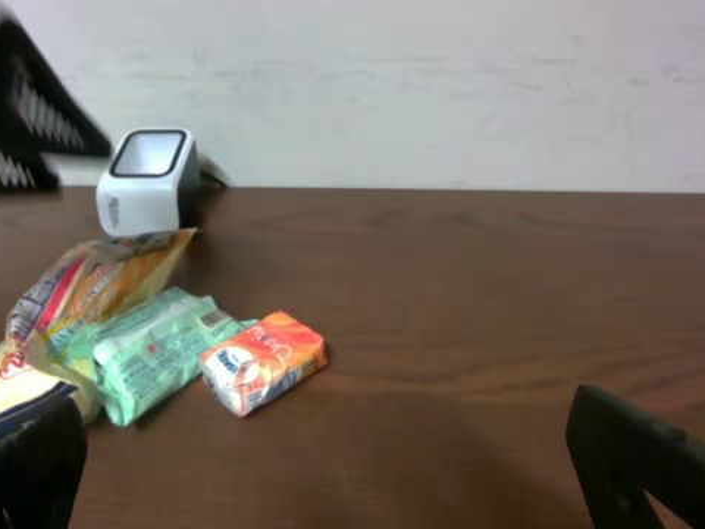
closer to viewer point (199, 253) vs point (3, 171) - Point (3, 171)
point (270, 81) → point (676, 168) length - 492 millimetres
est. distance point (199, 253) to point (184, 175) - 88 millimetres
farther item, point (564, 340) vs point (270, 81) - Point (270, 81)
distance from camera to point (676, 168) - 594 millimetres
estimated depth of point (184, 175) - 490 millimetres
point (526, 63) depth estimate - 535 millimetres
